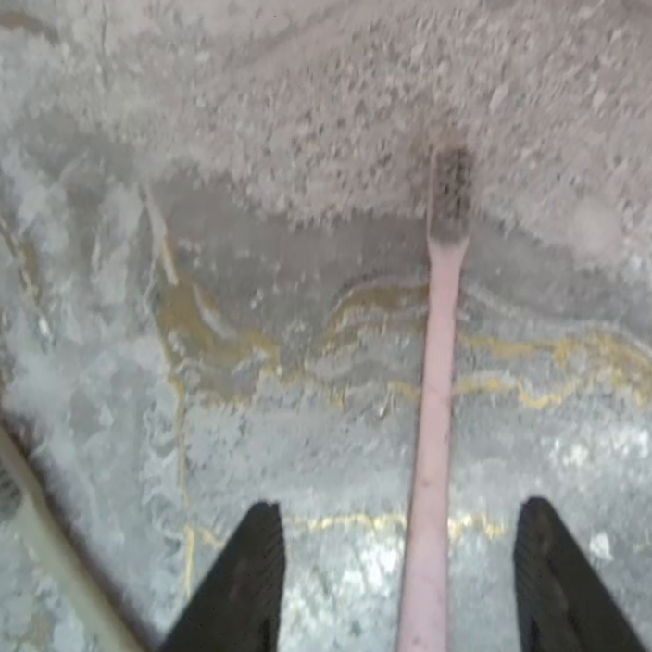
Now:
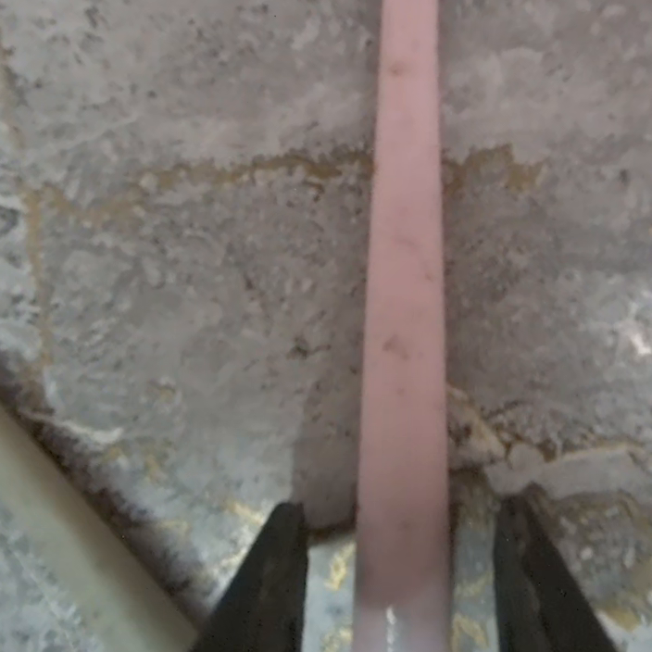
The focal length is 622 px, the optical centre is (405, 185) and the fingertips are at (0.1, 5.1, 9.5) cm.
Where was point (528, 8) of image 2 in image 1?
[498, 436]
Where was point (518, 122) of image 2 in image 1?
[492, 498]
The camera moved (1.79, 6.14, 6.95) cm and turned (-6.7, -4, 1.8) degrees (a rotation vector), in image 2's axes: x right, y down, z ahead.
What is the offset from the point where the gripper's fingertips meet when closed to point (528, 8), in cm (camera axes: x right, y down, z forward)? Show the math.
Same point in image 1: (498, 436)
Lens distortion: small, but non-square pixels can throw off triangulation
Estimated depth: about 8.7 cm
Right of the camera: about 1.7 cm
Down from the camera: about -2.3 cm
Offset = (right, down, depth) - fingertips = (1.7, -2.3, 8.7) - (0.1, 5.1, 9.5) = (1.6, -7.4, -0.8) cm
Between the fingers? no
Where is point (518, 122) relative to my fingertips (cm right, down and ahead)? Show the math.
Same point in image 1: (492, 498)
Lens distortion: small, but non-square pixels can throw off triangulation
Estimated depth: about 8.9 cm
Right of the camera = (x - centre x) * depth / focal length = (518 - 405) * 8.9 / 622 = 1.6 cm
Down from the camera = (y - centre y) * depth / focal length = (122 - 185) * 8.9 / 622 = -0.9 cm
Offset = (right, down, depth) - fingertips = (1.6, -0.9, 8.9) - (0.1, 5.1, 9.5) = (1.5, -6.0, -0.6) cm
Between the fingers? no
